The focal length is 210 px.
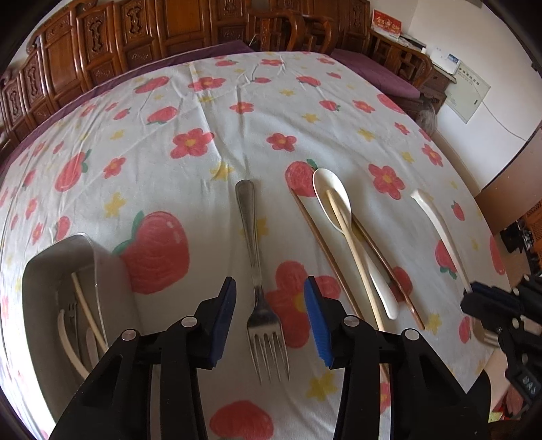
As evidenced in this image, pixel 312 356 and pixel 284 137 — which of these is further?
pixel 284 137

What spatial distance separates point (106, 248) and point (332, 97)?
0.398 metres

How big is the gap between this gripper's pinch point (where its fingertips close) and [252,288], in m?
0.033

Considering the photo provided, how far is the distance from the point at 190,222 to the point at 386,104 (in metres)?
0.434

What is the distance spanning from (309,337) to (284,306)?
0.106 feet

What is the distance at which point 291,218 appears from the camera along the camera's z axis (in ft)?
0.618

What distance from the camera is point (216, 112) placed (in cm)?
25.2

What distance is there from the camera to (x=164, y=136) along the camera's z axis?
8.90 inches

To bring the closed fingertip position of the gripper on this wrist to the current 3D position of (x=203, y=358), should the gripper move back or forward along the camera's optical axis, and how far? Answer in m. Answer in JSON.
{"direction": "back", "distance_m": 0.067}

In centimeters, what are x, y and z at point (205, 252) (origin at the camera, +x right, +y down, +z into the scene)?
(-5.4, 1.8, 16.8)

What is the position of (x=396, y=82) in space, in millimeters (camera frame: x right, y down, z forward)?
(592, -701, 660)

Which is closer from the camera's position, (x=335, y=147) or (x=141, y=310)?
(x=141, y=310)

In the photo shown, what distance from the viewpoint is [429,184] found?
0.235 meters

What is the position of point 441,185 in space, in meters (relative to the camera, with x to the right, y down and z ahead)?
(0.268, -0.070, 0.240)

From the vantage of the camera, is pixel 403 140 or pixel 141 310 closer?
pixel 141 310

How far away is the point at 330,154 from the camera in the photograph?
0.758 feet

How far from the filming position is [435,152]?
11.01 inches

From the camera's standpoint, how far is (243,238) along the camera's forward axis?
0.578 ft

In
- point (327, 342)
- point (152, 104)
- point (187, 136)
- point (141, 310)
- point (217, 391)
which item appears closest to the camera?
point (327, 342)

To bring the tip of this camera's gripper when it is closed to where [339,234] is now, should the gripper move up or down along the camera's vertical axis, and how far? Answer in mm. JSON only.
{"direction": "up", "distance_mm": 31}

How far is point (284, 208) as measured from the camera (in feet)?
0.630

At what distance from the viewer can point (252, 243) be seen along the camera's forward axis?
175 mm

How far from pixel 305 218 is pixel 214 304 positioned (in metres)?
0.121

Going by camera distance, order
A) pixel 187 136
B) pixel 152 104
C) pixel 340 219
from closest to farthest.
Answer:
1. pixel 340 219
2. pixel 187 136
3. pixel 152 104

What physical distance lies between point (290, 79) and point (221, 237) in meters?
0.342

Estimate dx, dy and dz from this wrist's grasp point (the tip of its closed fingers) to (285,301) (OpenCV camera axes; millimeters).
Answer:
(12, 21, 26)

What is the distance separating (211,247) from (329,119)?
0.241m
